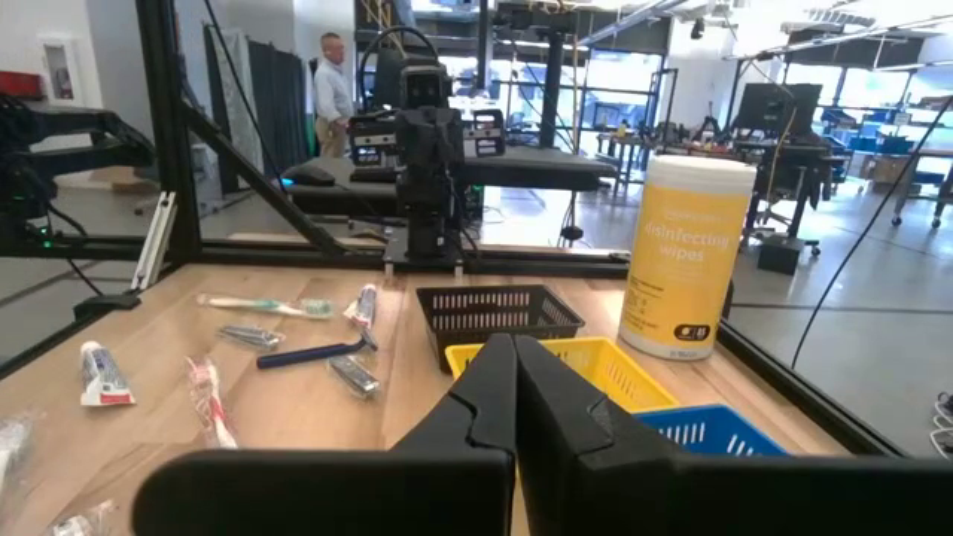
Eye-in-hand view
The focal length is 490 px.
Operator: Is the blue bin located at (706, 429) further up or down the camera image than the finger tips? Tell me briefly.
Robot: In the camera image, the blue bin located at (706, 429) appears further down.
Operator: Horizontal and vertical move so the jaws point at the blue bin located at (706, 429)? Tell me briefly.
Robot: Approximately 0.157m to the right and 0.171m down.
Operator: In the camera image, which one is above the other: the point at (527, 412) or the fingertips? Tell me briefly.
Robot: The fingertips appear above the point at (527, 412) in the camera image.
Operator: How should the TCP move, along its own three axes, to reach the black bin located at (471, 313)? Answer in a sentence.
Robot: Move 0.013m to the left, 0.180m down and 0.398m forward.
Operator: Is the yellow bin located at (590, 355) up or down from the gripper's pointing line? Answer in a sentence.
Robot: It's down.
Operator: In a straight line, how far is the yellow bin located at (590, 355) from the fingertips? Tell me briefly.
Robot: Around 0.360m to the yellow bin located at (590, 355).
